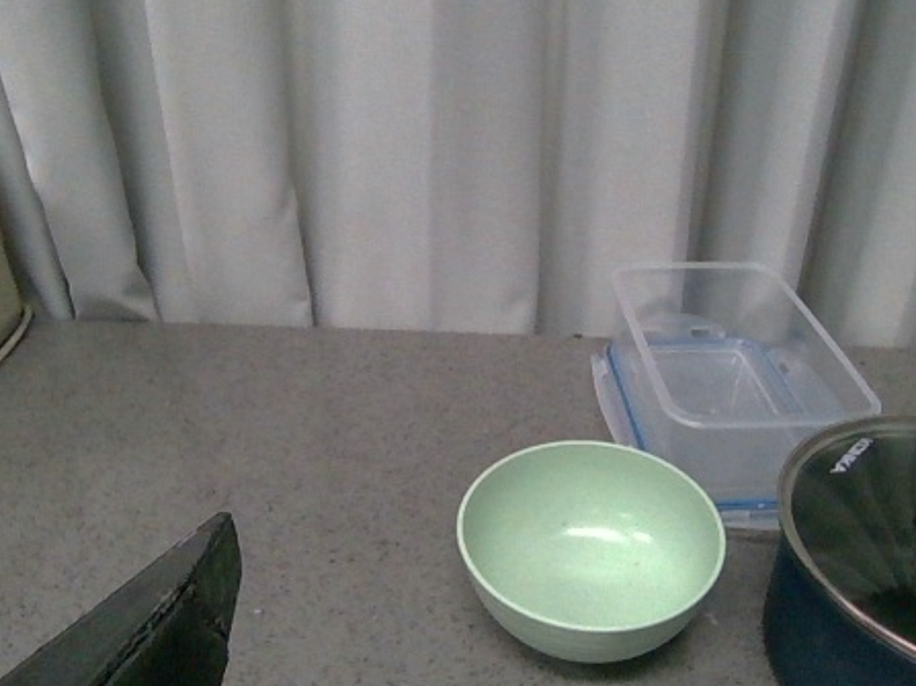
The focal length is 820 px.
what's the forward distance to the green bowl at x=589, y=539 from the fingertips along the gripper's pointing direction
11.1 in
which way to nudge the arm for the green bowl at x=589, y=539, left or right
right
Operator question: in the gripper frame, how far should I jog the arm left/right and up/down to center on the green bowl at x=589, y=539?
1.9 in to the right and 10.4 in down
